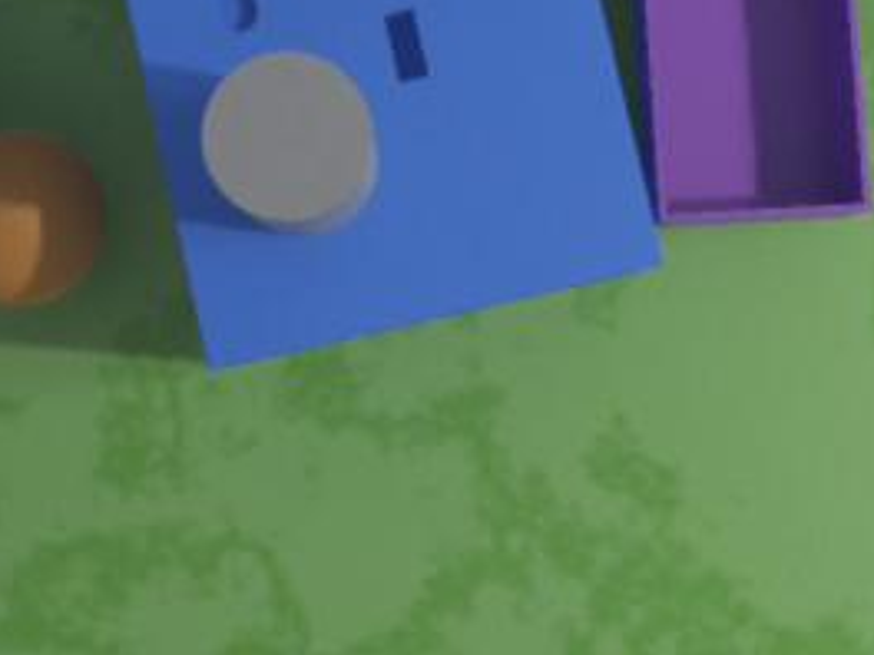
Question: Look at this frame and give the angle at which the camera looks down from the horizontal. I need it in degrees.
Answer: 89

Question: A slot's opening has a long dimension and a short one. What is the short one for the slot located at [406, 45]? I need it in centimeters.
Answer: 0.8

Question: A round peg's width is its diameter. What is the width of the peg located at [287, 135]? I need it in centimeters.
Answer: 3.6

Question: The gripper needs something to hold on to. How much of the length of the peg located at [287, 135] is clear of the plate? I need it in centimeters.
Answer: 6.5

